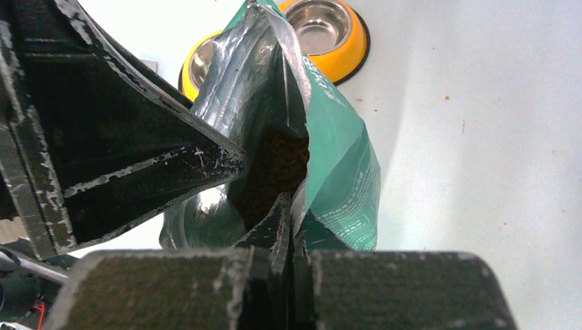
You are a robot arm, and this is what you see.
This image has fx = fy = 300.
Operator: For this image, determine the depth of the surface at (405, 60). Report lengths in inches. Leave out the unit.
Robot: 21.4
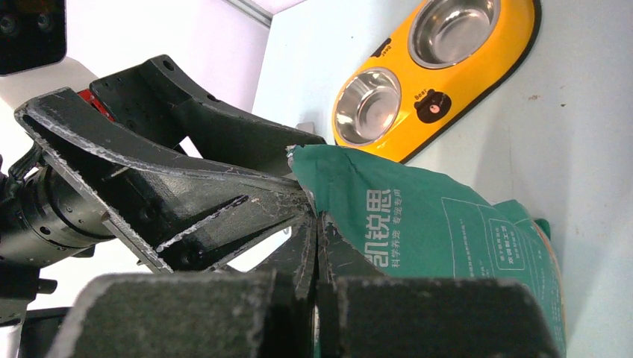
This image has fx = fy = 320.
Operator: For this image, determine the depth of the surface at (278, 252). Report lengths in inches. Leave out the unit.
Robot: 3.7
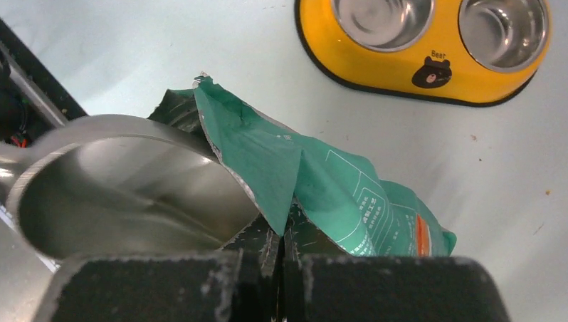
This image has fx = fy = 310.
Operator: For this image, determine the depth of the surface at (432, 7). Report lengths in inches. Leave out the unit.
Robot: 15.5
